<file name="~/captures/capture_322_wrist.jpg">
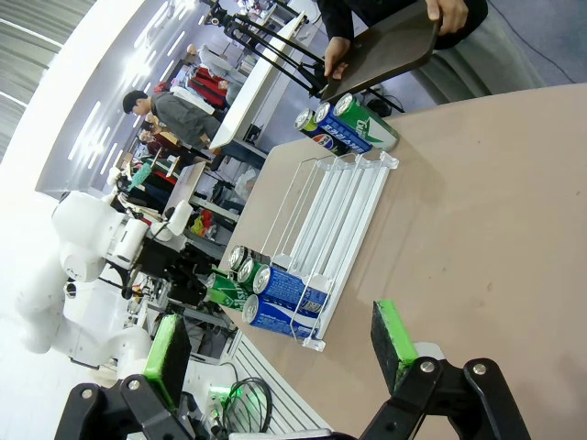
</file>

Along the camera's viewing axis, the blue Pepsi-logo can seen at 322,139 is 73.2 centimeters out.
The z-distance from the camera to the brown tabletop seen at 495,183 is 40.1 centimeters.
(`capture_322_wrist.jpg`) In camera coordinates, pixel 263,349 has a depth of 71.8 centimeters.
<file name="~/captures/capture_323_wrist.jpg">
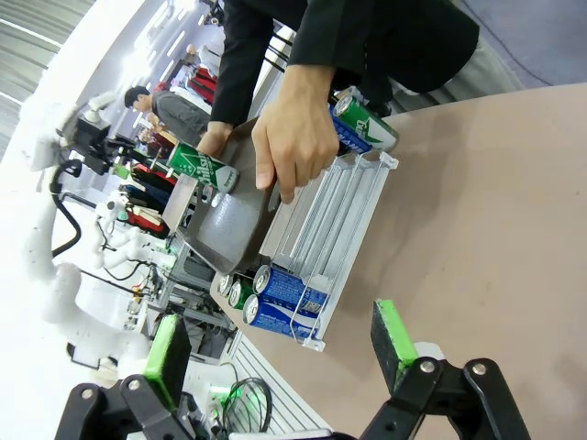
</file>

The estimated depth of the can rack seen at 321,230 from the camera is 71.1 centimeters.
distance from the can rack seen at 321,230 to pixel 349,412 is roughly 38.1 centimeters
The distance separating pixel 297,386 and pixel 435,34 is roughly 79.3 centimeters.
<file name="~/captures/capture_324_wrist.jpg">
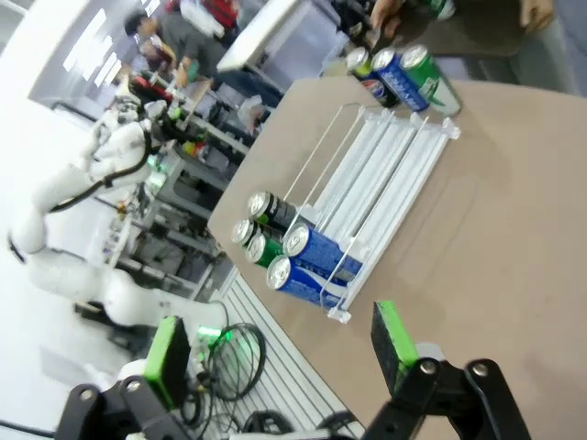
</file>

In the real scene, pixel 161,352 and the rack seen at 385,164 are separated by 55.7 centimeters, point to point.
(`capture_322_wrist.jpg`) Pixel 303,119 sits 70.3 centimeters from the camera.
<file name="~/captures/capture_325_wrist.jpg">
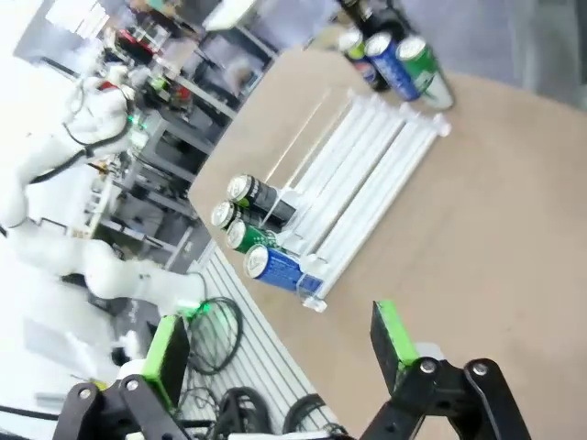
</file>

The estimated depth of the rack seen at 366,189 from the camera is 56.1 centimeters.
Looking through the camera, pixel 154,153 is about 240.9 centimeters away.
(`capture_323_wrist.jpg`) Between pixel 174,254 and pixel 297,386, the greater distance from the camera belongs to pixel 174,254.
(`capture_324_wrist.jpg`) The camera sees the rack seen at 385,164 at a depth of 59.3 centimeters.
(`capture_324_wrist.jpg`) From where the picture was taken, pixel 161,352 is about 10.4 centimeters away.
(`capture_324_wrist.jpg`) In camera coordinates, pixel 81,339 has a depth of 258.8 centimeters.
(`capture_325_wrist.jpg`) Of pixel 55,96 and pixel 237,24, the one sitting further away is pixel 55,96.
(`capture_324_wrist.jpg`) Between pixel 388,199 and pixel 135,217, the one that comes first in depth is pixel 388,199.
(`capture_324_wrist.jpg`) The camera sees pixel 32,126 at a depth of 256.5 centimeters.
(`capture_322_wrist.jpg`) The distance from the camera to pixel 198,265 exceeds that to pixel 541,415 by 38.7 centimeters.
